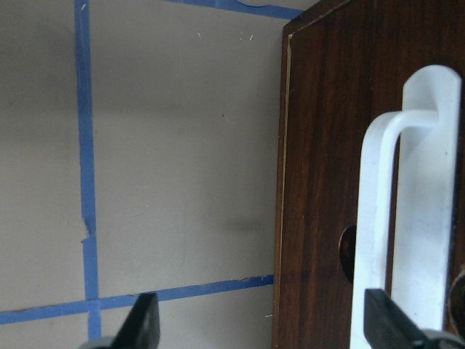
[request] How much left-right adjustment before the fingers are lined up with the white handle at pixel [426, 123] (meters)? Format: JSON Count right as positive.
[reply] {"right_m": 0.075}
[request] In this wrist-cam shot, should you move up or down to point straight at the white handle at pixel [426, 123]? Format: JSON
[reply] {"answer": "up"}
